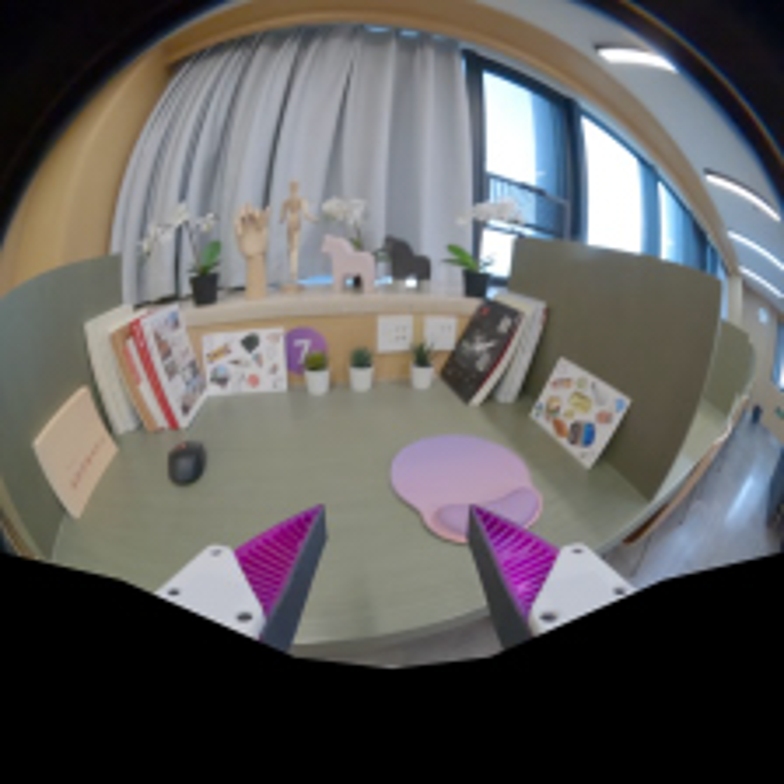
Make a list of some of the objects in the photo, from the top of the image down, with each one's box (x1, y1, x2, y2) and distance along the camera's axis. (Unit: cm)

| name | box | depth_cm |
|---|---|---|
| wooden mannequin figure | [280, 182, 318, 290] | 70.5 |
| white orchid plant | [444, 200, 525, 273] | 62.2 |
| wooden mannequin figure | [234, 203, 270, 301] | 60.4 |
| white orchid plant | [140, 203, 220, 276] | 63.3 |
| pink horse figurine | [322, 234, 374, 294] | 72.9 |
| black horse figurine | [385, 234, 430, 287] | 76.6 |
| small potted plant | [444, 245, 494, 298] | 77.0 |
| book | [494, 290, 546, 402] | 60.6 |
| book | [441, 301, 525, 406] | 68.6 |
| book | [133, 304, 206, 430] | 52.6 |
| purple round sign | [287, 326, 326, 374] | 70.3 |
| book | [203, 329, 287, 396] | 67.2 |
| small potted plant | [410, 343, 434, 388] | 73.4 |
| small potted plant | [350, 346, 374, 392] | 71.7 |
| small potted plant | [304, 350, 329, 396] | 69.1 |
| book | [532, 357, 630, 469] | 53.5 |
| purple mouse pad | [392, 434, 542, 542] | 45.6 |
| black computer mouse | [168, 441, 206, 486] | 40.1 |

